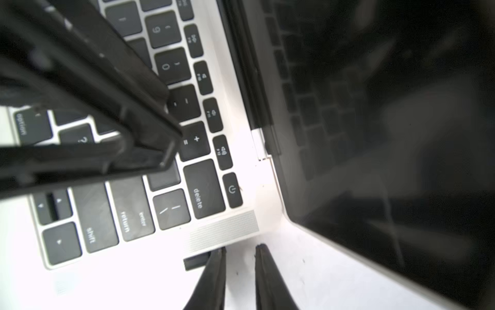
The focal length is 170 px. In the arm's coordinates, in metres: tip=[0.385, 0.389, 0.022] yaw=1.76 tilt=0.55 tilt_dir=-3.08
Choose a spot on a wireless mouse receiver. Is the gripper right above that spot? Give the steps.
Wireless mouse receiver: pixel (196, 262)
Spot straight below the gripper: (242, 251)
Offset right in the image ≈ -0.025 m
Offset up in the image ≈ -0.004 m
Image right, in the arm's axes = (cos(yaw), sin(yaw)) = (cos(1.76), sin(1.76)) = (-0.188, 0.982)
Image up, in the arm's axes = (-sin(yaw), cos(yaw)) = (-0.982, -0.188)
Move = offset right · image right + offset up · image up = -0.025 · (-0.188, 0.982) + (-0.004) · (-0.982, -0.188) = (0.009, -0.024) m
Goal = tip + move = (0.385, 0.389) + (0.009, -0.024) = (0.394, 0.365) m
Length of the move = √(0.009² + (-0.024)²) = 0.026 m
Lined up (within 0.02 m)? 0.026 ≥ 0.02, so no
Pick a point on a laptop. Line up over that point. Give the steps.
Laptop: pixel (268, 204)
Spot straight below the gripper: (242, 251)
Offset right in the image ≈ 0.014 m
Offset up in the image ≈ 0.026 m
Image right, in the arm's axes = (cos(yaw), sin(yaw)) = (cos(1.76), sin(1.76)) = (-0.188, 0.982)
Image up, in the arm's axes = (-sin(yaw), cos(yaw)) = (-0.982, -0.188)
Move = offset right · image right + offset up · image up = 0.014 · (-0.188, 0.982) + 0.026 · (-0.982, -0.188) = (-0.028, 0.009) m
Goal = tip + move = (0.385, 0.389) + (-0.028, 0.009) = (0.357, 0.398) m
Length of the move = √((-0.028)² + 0.009²) = 0.029 m
Lined up before moving (within 0.02 m)? 0.029 ≥ 0.02, so no
